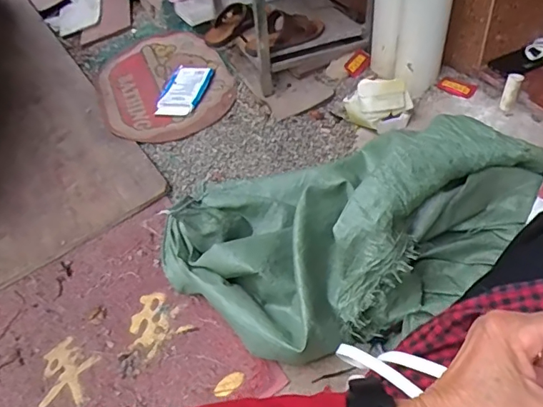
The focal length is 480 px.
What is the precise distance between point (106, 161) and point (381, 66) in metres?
0.749

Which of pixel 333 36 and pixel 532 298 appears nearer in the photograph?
pixel 532 298

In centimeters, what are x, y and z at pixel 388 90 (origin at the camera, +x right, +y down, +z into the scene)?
(26.5, -25.7, 107.6)

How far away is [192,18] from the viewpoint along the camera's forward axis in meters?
1.514

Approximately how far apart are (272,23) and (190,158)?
0.440 meters

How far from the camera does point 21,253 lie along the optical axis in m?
1.074

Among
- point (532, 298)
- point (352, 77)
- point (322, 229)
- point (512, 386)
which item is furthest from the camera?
point (352, 77)

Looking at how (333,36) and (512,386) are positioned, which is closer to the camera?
(512,386)

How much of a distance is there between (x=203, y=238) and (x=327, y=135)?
0.466 m

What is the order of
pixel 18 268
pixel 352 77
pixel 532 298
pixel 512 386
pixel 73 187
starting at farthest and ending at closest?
pixel 352 77 > pixel 73 187 > pixel 18 268 > pixel 532 298 > pixel 512 386

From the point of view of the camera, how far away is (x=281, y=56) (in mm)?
1303

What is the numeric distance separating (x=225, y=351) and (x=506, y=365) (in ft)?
2.109

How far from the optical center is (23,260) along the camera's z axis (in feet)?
3.529

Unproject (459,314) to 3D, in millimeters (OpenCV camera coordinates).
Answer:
(146, 86, 367)

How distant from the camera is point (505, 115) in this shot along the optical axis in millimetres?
1032

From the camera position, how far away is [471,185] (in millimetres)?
834

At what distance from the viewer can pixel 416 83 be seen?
1.154 metres

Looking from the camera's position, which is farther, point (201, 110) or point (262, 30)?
point (201, 110)

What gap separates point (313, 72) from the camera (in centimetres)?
132.9

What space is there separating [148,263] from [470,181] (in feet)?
2.165

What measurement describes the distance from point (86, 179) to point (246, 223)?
493 mm

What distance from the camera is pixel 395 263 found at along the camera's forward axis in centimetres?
76.8

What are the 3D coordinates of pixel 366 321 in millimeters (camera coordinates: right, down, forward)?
(158, 195, 784)
